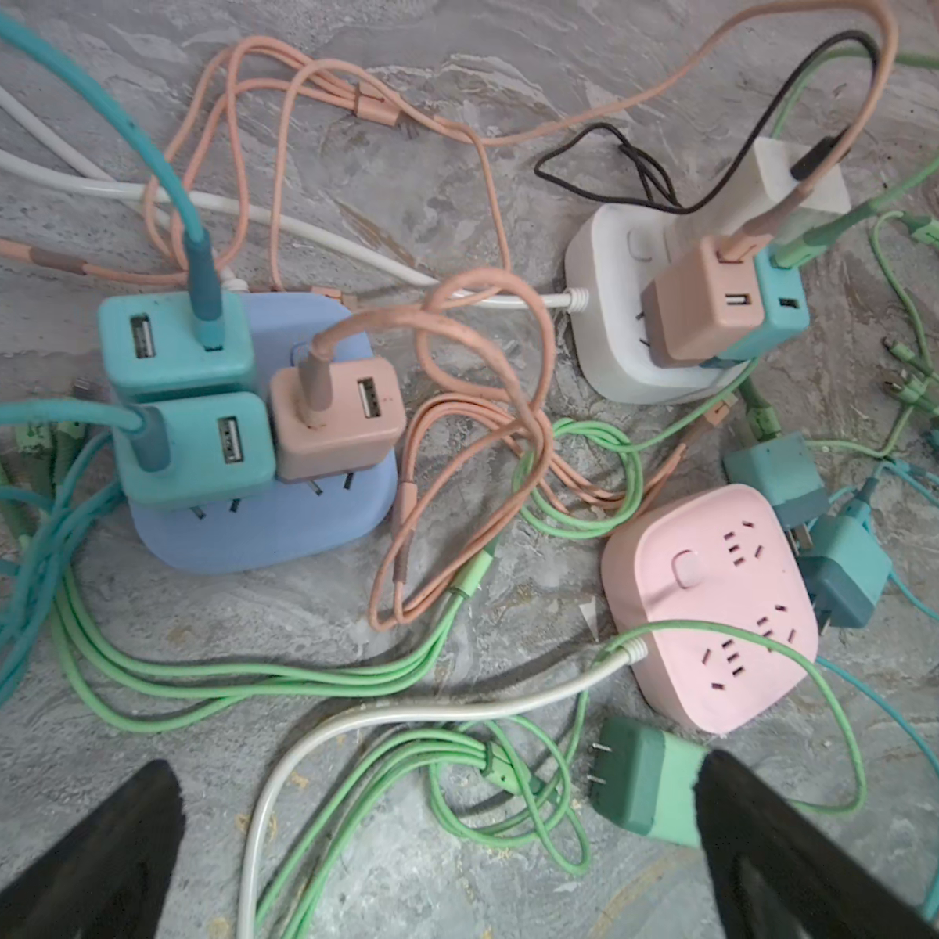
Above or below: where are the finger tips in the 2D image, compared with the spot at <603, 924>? In the 2D image, the finger tips are above the spot at <603, 924>.
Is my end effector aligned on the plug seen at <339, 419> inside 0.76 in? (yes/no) No.
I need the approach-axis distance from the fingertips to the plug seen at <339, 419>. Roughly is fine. Around 0.09 m forward.
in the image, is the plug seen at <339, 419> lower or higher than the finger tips The plug seen at <339, 419> is higher in the image.
